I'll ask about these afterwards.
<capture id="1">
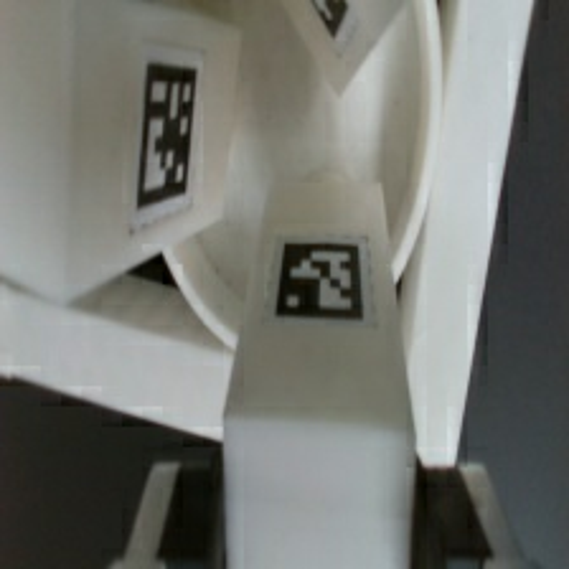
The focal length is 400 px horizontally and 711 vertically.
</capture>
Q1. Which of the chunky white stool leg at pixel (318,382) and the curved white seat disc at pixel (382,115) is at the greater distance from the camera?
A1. curved white seat disc

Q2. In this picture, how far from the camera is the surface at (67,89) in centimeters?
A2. 7.8

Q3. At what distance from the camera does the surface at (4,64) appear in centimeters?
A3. 7.9

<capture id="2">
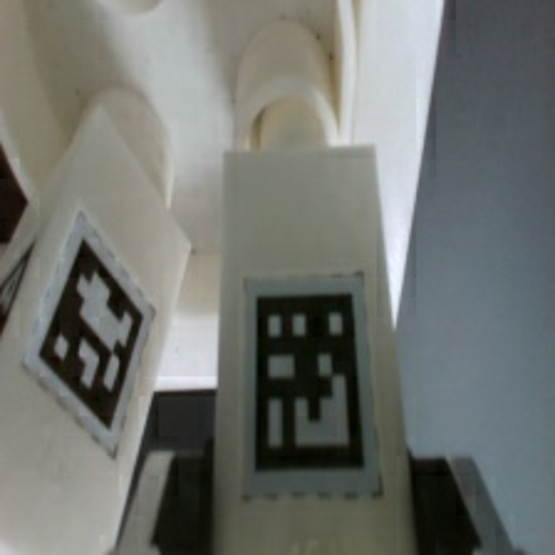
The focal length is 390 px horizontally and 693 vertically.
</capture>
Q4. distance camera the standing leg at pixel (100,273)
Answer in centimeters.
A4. 10.3

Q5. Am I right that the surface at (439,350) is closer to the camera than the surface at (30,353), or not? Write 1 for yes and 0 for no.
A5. 0

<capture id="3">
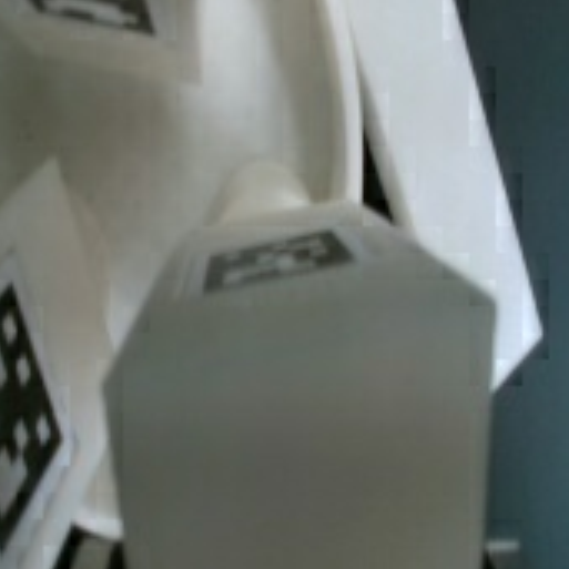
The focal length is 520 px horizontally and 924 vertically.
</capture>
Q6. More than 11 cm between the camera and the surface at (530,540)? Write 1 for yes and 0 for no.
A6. 1

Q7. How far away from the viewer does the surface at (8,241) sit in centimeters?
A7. 10.2

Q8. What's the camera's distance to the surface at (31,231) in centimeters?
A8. 10.9

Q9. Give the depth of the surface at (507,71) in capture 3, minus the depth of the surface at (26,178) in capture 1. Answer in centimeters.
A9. 7.2

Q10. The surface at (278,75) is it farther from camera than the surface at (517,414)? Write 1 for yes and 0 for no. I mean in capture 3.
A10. 0

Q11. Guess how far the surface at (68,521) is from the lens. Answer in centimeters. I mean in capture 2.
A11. 9.0

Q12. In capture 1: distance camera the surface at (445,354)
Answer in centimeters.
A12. 13.7

